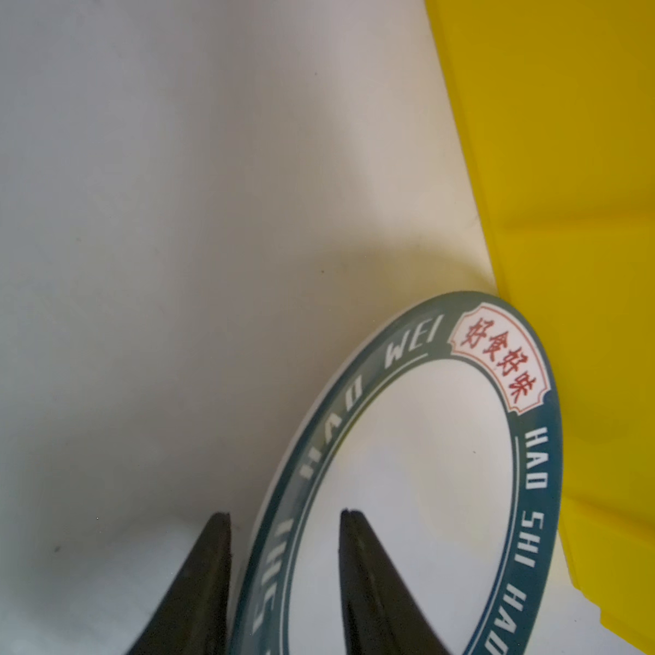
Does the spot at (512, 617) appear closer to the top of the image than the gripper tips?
No
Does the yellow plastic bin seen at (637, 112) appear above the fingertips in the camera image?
Yes
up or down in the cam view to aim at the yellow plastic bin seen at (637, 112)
Up
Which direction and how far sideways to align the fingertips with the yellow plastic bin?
0.096 m to the right
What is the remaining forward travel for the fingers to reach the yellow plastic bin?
About 0.051 m
